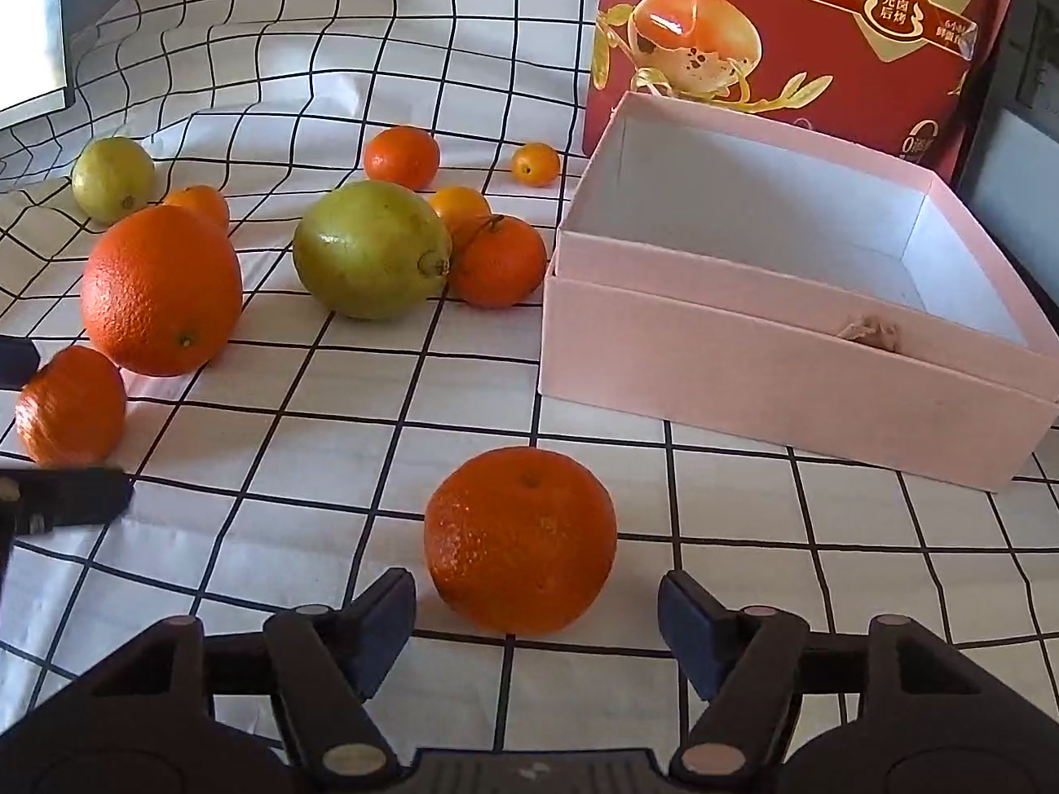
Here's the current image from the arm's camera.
Operator: Suppose a bug flipped the camera feed horizontally. Would the big orange seen at x=162, y=276 then show up to the right or left of the tangerine seen at x=520, y=530?
Robot: right
Operator: If the big orange seen at x=162, y=276 had to be moved to sit on the centre marker, should it go left or right?
Robot: right
Operator: If the tangerine seen at x=520, y=530 and the yellow-green fruit seen at x=371, y=247 swapped places, would the tangerine seen at x=520, y=530 end up closer to the camera than it is now?
Robot: no
